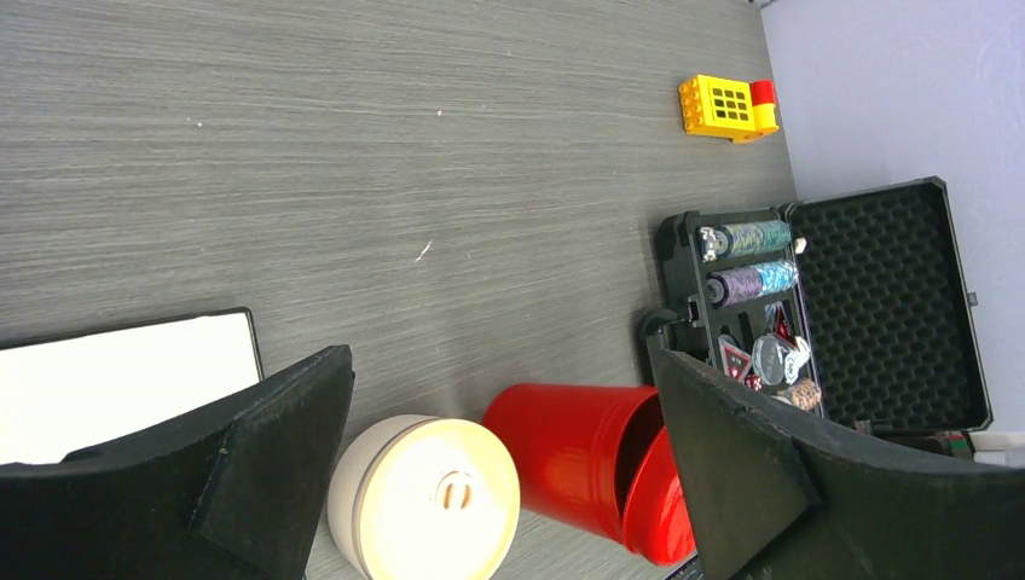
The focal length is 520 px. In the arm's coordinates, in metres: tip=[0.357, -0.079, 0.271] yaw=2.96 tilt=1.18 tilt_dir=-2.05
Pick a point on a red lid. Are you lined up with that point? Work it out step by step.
Red lid: pixel (656, 520)
Spot straight below the gripper: (289, 382)
Offset right in the image ≈ 0.169 m
Offset up in the image ≈ -0.080 m
Image right, in the arm's axes = (cos(yaw), sin(yaw)) = (cos(2.96), sin(2.96)) = (-0.984, 0.181)
Image up, in the arm's axes = (-sin(yaw), cos(yaw)) = (-0.181, -0.984)
Move = offset right · image right + offset up · image up = 0.169 · (-0.984, 0.181) + (-0.080) · (-0.181, -0.984) = (-0.152, 0.109) m
Goal = tip + move = (0.357, -0.079) + (-0.152, 0.109) = (0.205, 0.030) m
Length of the move = √((-0.152)² + 0.109²) = 0.187 m
Lined up (within 0.02 m)? 0.187 ≥ 0.02, so no
